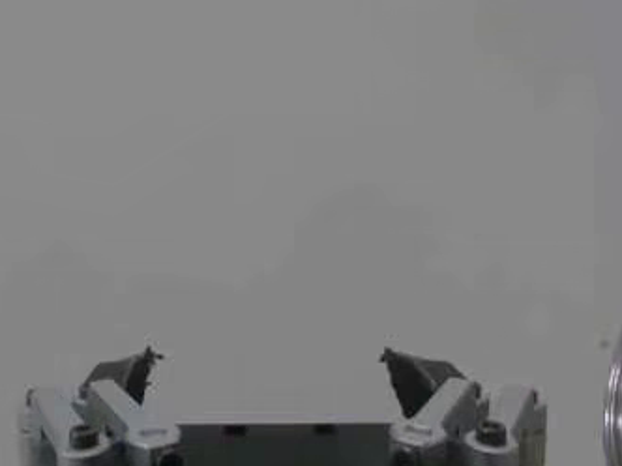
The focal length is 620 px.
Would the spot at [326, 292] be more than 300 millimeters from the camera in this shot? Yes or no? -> Yes
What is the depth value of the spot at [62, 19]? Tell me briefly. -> Estimated at 437 millimeters.
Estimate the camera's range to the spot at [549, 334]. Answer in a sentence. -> It's 468 millimeters away.
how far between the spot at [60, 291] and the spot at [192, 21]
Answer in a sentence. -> They're about 225 millimeters apart.
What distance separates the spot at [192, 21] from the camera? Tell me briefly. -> 447 millimeters, roughly.
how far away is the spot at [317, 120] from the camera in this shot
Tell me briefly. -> Looks like 463 millimeters.
